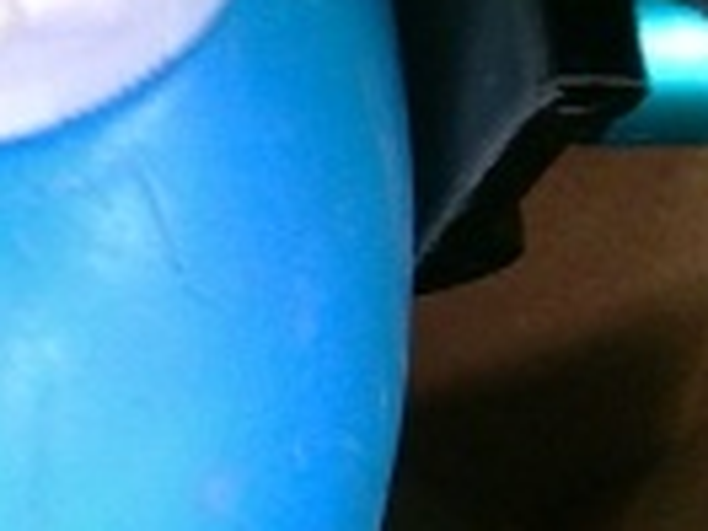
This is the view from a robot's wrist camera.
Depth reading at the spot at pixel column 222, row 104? about 6.5 centimetres
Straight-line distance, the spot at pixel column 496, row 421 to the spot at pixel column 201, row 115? about 13.9 centimetres
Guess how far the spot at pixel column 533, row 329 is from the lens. about 16.0 centimetres
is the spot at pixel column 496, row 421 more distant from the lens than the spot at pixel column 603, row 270 yes
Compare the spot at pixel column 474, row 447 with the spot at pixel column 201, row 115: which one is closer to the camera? the spot at pixel column 201, row 115
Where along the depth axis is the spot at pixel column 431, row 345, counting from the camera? about 18.5 centimetres
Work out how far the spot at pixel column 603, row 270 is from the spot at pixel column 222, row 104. about 8.1 centimetres
